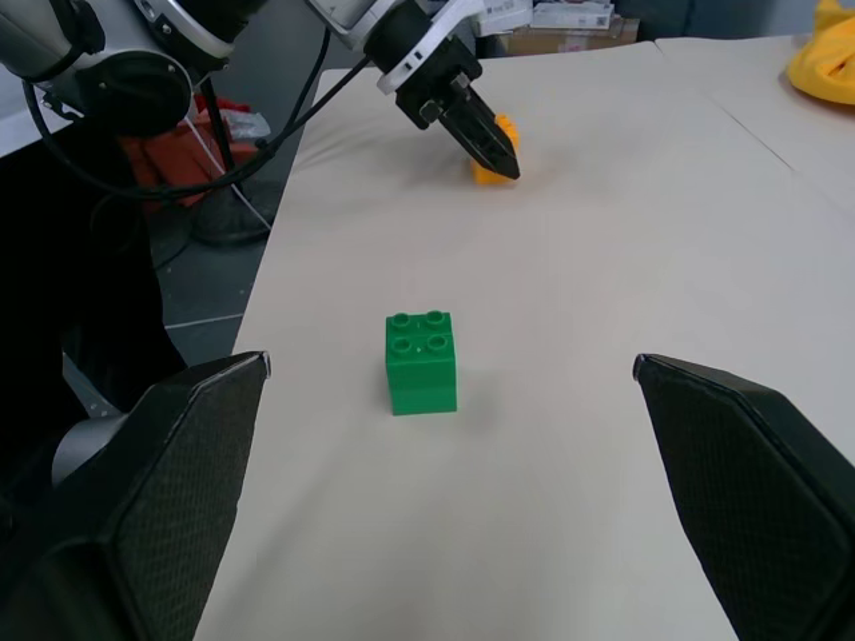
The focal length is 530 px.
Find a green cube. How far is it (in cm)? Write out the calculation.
Location: (421, 362)
Opposite edges: (417, 314), (424, 413)
Size in pixels = sqrt((424 - 417)**2 + (413 - 314)**2) = 99 px
Actual size ~ 4.5 cm
Distance from the camera = focal length * actual size / size in pixels = 530 * 4.5 / 99 = 24.1 cm
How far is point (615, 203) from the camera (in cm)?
36.7
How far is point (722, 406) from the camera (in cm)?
7.4
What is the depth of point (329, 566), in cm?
19.2
